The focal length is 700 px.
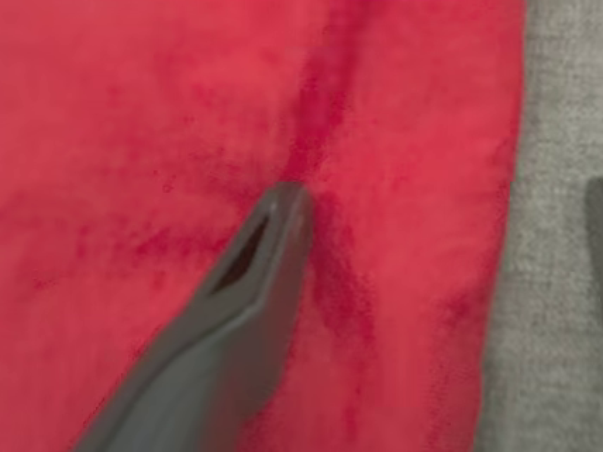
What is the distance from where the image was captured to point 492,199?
98 millimetres

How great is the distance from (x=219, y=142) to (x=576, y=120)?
54mm

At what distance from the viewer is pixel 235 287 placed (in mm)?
88

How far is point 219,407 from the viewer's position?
0.08m

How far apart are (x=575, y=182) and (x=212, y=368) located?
0.184 ft

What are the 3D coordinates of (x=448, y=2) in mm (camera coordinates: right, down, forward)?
(23, -35, 103)

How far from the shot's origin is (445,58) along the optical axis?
0.10m

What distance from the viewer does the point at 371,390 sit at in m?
0.10

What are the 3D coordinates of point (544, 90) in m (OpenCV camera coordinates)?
(0.038, -0.021, 0.102)

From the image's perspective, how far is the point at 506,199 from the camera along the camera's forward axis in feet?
0.33

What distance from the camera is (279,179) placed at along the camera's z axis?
0.11 m

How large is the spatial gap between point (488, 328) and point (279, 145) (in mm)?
41

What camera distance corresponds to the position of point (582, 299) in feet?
0.30

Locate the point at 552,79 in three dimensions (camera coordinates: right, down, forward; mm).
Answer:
(39, -23, 102)

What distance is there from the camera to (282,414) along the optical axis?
0.10m
